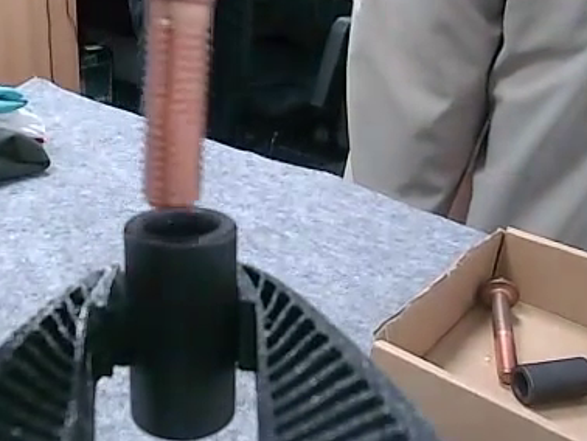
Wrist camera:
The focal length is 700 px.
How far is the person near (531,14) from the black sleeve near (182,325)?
Approximately 60.1 cm.

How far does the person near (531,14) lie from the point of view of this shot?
The camera is 63.8 cm from the person near (531,14).

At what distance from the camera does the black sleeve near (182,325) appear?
Depth: 12.0 cm.

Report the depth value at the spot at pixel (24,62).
Maybe 226.0 cm.

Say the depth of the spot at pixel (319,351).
I'd say 11.0 cm.

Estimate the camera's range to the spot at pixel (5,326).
The spot at pixel (5,326) sits about 35.9 cm away.

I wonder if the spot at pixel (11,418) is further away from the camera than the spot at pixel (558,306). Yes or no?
No

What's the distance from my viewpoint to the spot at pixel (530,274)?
It's about 41.7 cm away.

